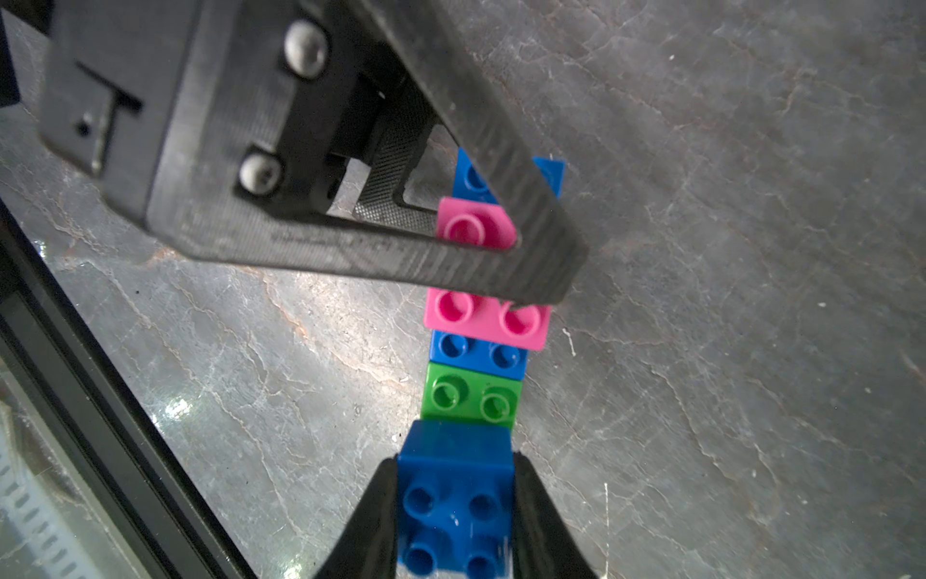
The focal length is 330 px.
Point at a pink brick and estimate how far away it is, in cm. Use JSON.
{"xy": [474, 316], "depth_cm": 8.1}
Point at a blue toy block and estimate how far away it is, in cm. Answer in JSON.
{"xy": [455, 457], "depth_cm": 8.4}
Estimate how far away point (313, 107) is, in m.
0.060
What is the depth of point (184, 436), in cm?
21.0
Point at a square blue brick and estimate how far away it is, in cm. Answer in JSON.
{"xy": [464, 352], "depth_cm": 9.5}
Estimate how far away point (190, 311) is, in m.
0.202
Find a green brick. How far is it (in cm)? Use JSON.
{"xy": [468, 396], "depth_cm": 9.8}
